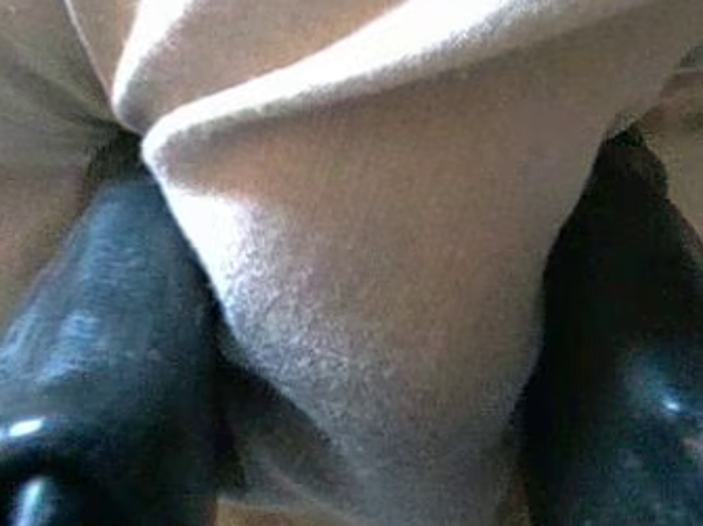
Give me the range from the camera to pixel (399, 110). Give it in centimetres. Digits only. 5.5
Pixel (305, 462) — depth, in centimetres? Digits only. 6.8
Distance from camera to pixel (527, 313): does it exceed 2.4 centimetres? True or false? true
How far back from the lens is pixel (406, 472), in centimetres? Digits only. 6.4
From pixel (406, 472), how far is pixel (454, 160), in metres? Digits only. 0.024
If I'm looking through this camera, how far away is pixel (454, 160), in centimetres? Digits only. 5.5
